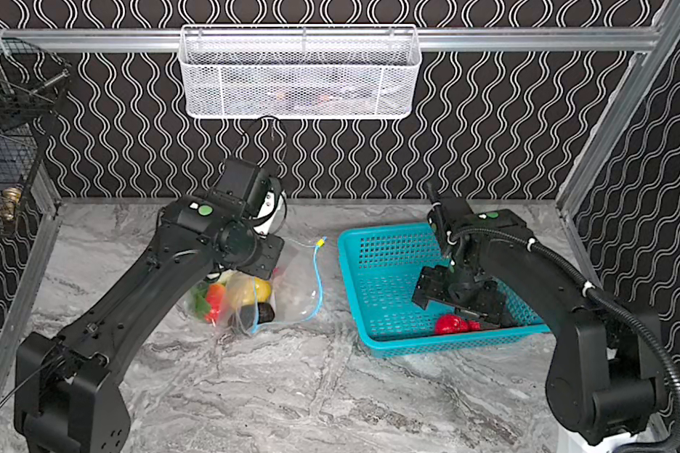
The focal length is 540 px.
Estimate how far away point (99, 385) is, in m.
0.459
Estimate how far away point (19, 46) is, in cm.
93.5
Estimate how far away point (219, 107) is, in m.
0.918
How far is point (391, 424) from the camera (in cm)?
90.9
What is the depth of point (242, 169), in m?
0.667
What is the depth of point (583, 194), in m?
1.209
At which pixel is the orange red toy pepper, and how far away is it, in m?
(216, 301), 0.984 m
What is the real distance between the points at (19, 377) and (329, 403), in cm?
56.6
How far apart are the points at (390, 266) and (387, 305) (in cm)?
8.4
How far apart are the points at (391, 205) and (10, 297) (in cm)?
83.5
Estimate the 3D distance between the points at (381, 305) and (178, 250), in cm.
58.4
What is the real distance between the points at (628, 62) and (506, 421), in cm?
69.3
